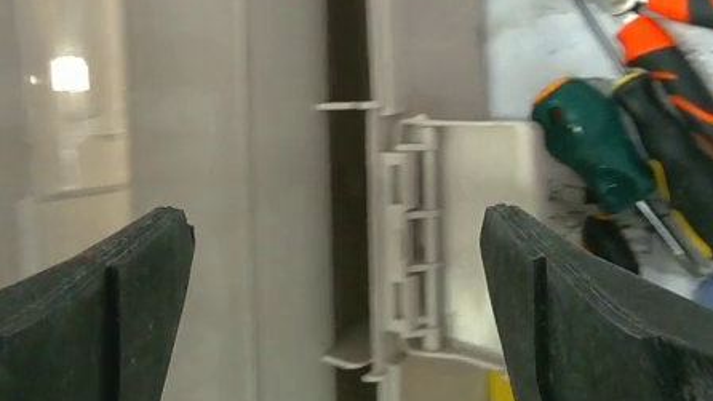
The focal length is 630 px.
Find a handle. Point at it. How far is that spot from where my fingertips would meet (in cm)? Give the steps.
Where the fingertips would meet: at (335, 222), depth: about 14.9 cm
Handle: at (705, 203), depth: about 23.8 cm
Ahead = object depth - fingertip depth = 23.8 - 14.9 = 8.9 cm
Right of the fingertips: about 13.8 cm
Down from the fingertips: about 0.5 cm
Straight-line distance = sqrt(ahead^2 + right^2 + down^2) = sqrt(8.9^2 + 13.8^2 + 0.5^2) = 16.4 cm
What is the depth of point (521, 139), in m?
0.206
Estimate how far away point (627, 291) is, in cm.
8.9
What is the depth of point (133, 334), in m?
0.112
